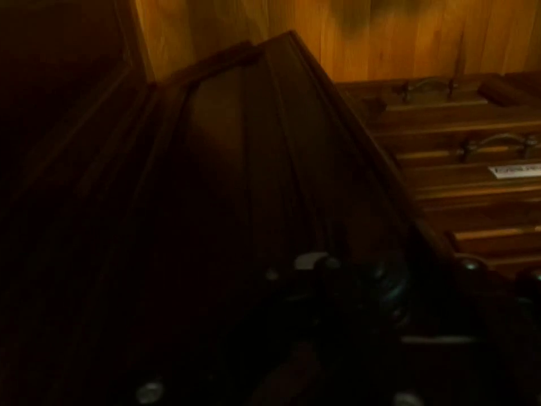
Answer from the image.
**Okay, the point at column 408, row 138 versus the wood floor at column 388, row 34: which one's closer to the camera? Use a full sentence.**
From the camera's viewpoint, the closer of the point at column 408, row 138 and the wood floor at column 388, row 34 is the point at column 408, row 138.

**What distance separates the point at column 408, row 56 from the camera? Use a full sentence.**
Seen from the camera, the point at column 408, row 56 lies at a depth of 843mm.

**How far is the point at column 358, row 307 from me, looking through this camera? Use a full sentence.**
The point at column 358, row 307 is at a depth of 98mm.

